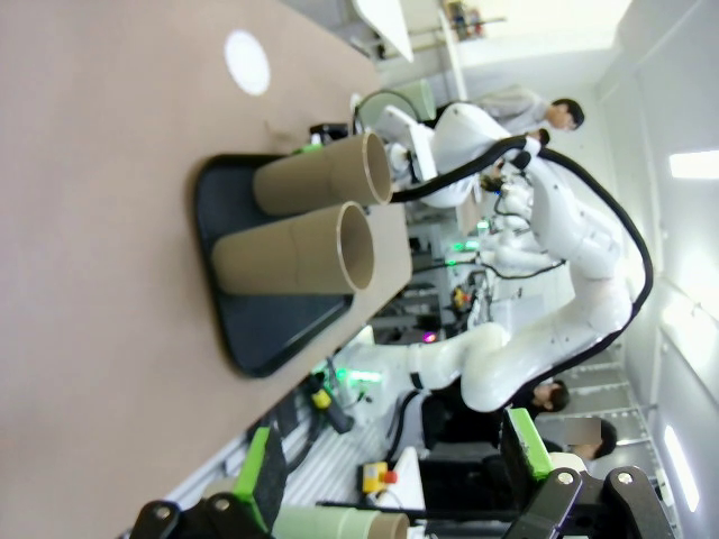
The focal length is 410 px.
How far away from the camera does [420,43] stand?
3.385 meters

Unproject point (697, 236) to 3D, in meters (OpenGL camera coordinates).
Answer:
(2.894, 0.342, -2.649)

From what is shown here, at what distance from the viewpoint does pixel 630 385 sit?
4.052 metres

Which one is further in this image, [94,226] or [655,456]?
[655,456]

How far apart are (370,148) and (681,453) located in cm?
404.7

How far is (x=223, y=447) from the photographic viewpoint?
0.402 metres

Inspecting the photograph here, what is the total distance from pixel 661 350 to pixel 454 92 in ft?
10.972

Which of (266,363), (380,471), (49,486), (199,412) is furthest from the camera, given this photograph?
(380,471)

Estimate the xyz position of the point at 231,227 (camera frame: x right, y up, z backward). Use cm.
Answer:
(-14.7, 5.6, -45.3)

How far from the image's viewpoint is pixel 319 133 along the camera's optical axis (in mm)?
517

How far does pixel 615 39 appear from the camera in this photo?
308.4 cm

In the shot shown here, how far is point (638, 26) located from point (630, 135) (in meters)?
1.289

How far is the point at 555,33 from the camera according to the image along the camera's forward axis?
127.13 inches

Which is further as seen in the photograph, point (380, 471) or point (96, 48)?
point (380, 471)

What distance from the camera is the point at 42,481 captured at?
20.9cm

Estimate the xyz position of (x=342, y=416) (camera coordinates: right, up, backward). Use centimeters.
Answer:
(-3.9, -30.6, -86.2)

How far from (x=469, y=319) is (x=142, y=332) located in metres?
2.185

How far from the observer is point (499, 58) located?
3.423 meters

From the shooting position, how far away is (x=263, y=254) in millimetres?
381

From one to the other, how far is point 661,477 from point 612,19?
458.2cm

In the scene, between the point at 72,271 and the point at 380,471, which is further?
the point at 380,471

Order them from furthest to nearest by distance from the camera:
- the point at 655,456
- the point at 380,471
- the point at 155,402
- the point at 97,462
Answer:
the point at 655,456
the point at 380,471
the point at 155,402
the point at 97,462

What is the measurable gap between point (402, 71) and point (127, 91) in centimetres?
369.3
